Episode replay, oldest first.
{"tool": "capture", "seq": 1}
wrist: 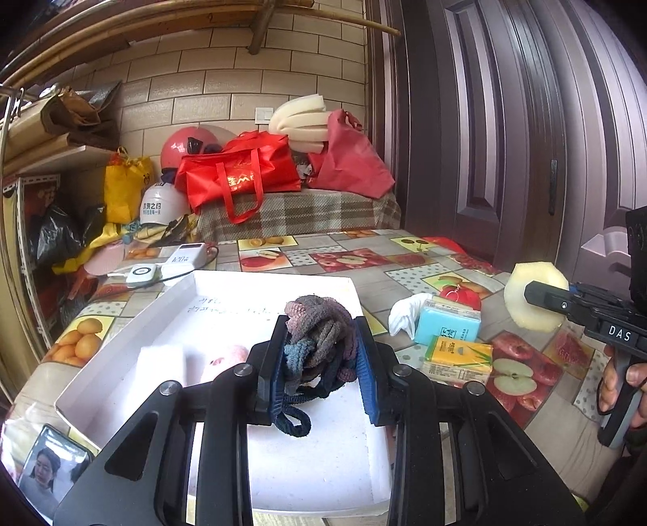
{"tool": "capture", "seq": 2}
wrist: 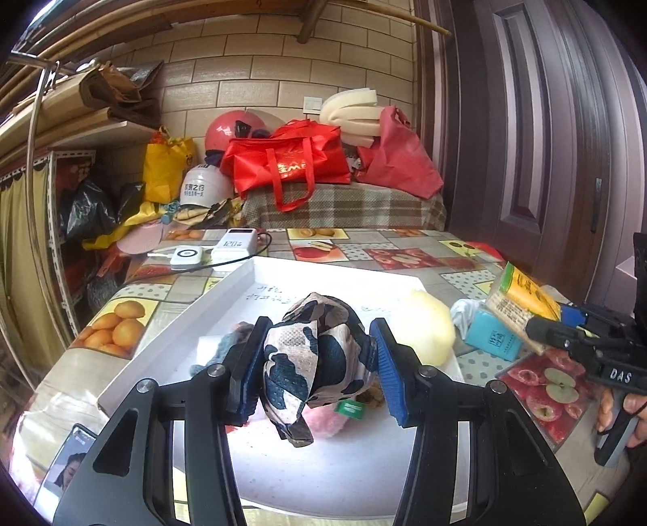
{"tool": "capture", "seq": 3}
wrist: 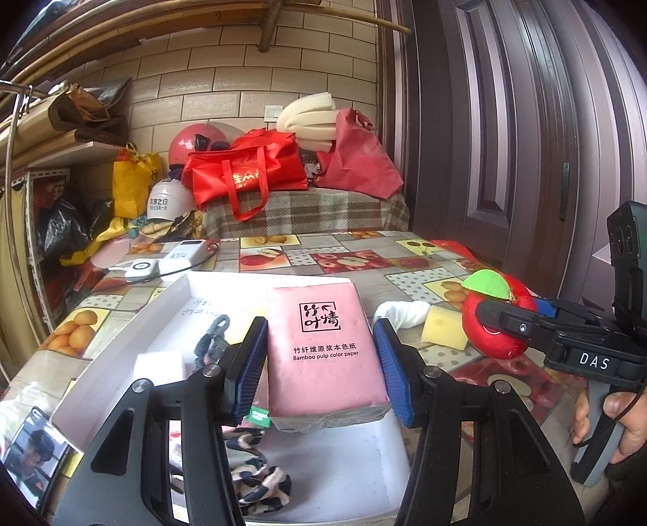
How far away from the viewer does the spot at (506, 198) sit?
about 658 millimeters

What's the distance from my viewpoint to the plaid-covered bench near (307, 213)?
about 831 millimeters

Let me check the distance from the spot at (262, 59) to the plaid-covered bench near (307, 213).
about 836 millimeters

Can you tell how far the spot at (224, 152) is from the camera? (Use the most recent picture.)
about 709 millimeters

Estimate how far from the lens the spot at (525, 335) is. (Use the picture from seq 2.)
about 142 millimeters

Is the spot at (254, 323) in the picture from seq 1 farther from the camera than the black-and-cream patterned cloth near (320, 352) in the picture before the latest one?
yes

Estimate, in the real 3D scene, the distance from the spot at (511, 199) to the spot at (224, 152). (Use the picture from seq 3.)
about 970 millimeters

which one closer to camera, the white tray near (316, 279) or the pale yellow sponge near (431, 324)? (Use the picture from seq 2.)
the pale yellow sponge

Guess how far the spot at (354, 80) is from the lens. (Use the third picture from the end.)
about 1052 millimeters

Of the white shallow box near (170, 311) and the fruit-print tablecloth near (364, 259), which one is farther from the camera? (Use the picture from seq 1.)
the fruit-print tablecloth

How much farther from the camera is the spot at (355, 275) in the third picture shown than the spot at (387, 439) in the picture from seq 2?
323 millimeters

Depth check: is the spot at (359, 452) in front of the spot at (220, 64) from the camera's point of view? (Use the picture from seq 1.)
yes

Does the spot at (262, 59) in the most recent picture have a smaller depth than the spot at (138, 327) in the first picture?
no

